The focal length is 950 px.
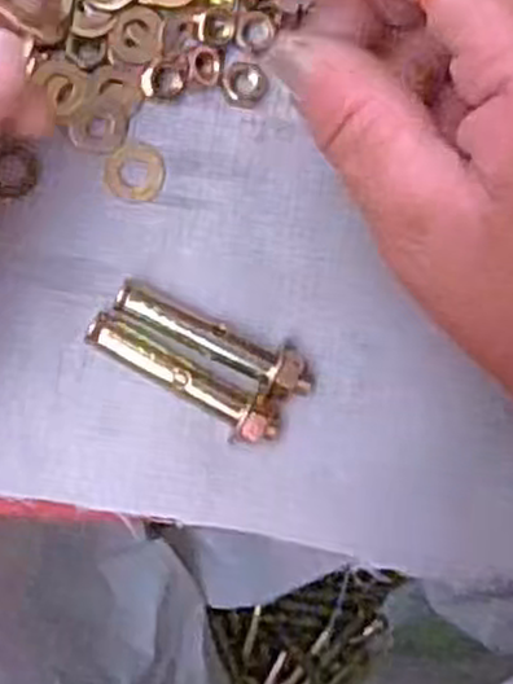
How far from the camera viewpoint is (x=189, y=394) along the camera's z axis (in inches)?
10.13

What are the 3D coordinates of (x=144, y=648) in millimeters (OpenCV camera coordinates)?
(-57, 147, 496)

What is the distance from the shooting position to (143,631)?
500 millimetres

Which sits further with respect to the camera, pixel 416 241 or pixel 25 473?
pixel 25 473

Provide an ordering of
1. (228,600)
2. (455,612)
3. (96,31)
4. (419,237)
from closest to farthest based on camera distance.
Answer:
(419,237) → (96,31) → (455,612) → (228,600)

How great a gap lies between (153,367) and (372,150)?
0.09 m

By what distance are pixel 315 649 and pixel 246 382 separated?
20.72 inches

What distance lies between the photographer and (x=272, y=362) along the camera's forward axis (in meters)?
0.26

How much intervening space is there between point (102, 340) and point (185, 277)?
2.9cm

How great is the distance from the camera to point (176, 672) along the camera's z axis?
22.13 inches

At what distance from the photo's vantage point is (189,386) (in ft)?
0.84

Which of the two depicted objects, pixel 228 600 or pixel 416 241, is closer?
pixel 416 241

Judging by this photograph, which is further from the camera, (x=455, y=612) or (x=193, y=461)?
(x=455, y=612)

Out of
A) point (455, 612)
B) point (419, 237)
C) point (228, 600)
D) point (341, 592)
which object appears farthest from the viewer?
point (341, 592)

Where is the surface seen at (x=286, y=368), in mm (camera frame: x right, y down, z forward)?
(7, 6, 260)

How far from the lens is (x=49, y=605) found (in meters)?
0.42

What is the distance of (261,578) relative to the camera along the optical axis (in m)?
0.60

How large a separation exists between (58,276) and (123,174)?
34mm

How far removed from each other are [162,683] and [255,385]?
1.128 ft

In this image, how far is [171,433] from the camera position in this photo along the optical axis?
264 millimetres

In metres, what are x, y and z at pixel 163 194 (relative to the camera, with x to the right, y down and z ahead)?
(-0.026, -0.041, 0.263)

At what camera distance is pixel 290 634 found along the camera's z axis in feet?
2.41

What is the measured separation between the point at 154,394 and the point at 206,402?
0.052ft
